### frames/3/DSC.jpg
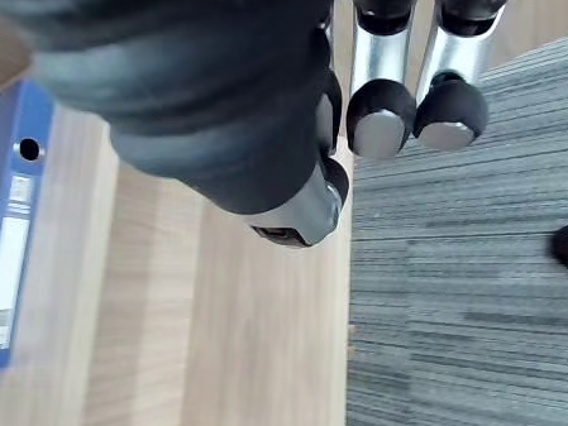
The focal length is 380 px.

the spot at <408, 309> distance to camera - 62.8 centimetres
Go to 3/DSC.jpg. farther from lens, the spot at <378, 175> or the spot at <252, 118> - The spot at <378, 175>
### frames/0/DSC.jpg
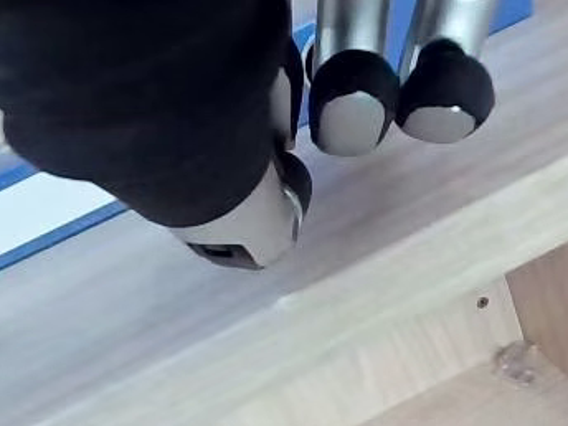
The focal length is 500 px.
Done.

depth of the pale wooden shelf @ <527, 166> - 12.1 centimetres
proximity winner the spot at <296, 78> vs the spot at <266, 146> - The spot at <266, 146>
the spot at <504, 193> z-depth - 11.8 centimetres
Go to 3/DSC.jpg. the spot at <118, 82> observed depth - 5.3 centimetres
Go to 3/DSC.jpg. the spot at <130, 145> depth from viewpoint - 6.8 centimetres
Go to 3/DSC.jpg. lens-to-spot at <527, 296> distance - 52.2 centimetres
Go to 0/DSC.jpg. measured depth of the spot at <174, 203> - 8.2 centimetres
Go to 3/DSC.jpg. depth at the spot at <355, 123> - 11.6 centimetres
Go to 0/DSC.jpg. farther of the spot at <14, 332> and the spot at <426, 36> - The spot at <14, 332>
